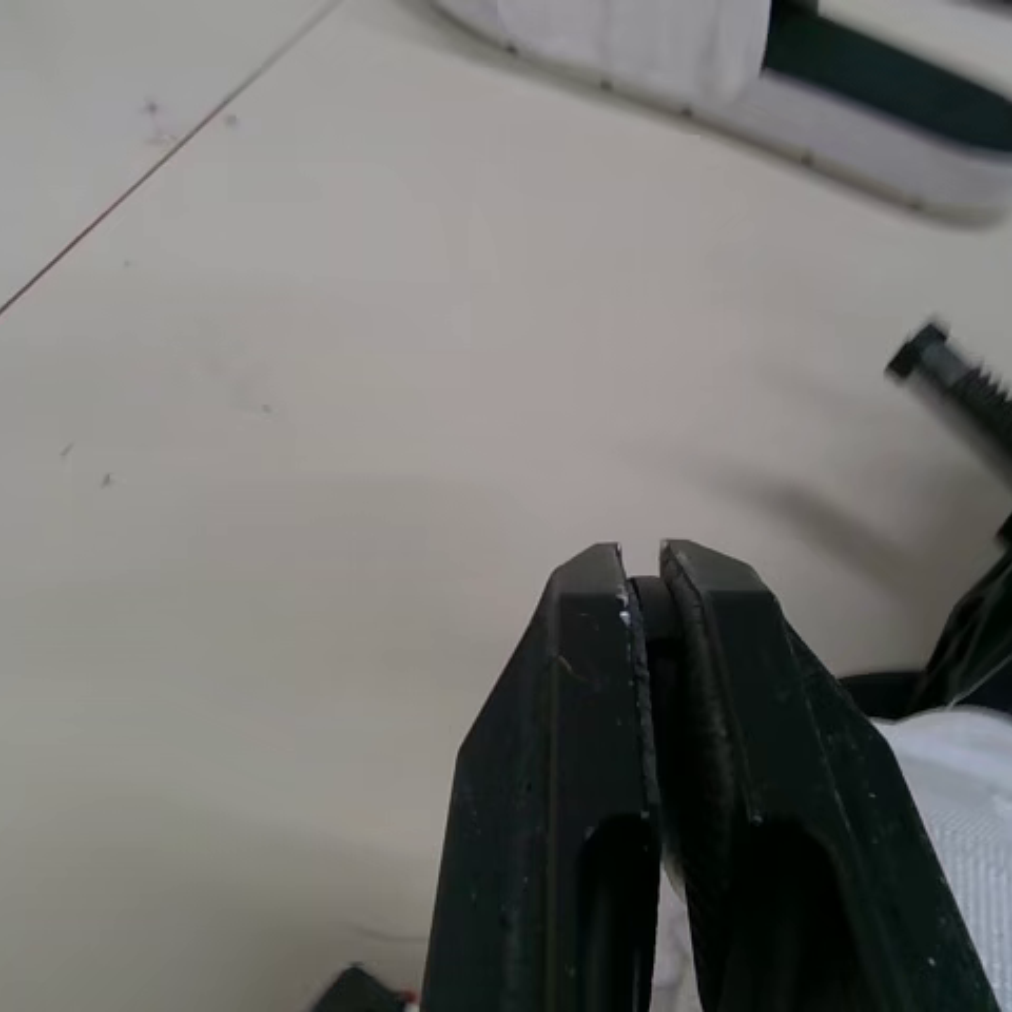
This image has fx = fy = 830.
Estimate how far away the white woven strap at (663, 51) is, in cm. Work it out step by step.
Actual size ≈ 8.4 cm
Opposite edges: (532, 51), (762, 51)
Apparent size = 762 - 532 = 230 px
Depth = focal length × actual size / apparent size = 830 × 8.4 / 230 = 30.3 cm
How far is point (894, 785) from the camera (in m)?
0.063
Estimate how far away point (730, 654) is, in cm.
6.9
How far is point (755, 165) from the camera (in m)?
0.303
